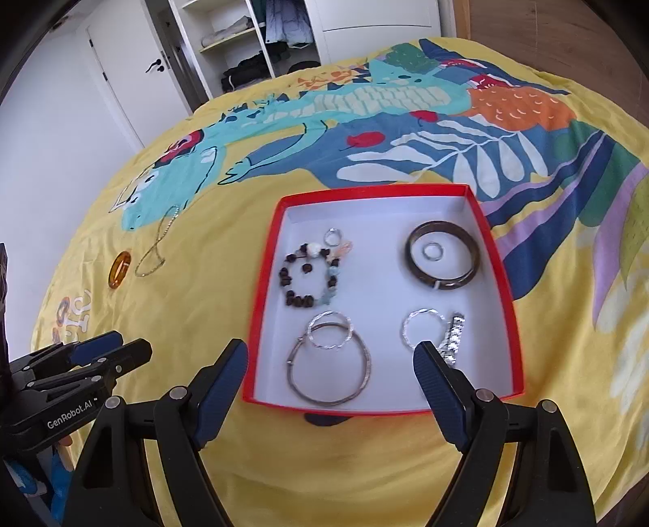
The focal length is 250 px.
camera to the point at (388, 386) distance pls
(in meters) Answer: About 0.179 meters
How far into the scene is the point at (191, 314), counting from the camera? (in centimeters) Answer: About 25.2 centimeters
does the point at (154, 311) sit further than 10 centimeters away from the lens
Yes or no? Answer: Yes
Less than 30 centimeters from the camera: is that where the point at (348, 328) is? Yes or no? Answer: Yes
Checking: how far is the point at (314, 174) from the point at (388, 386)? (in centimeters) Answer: About 27.6 centimeters
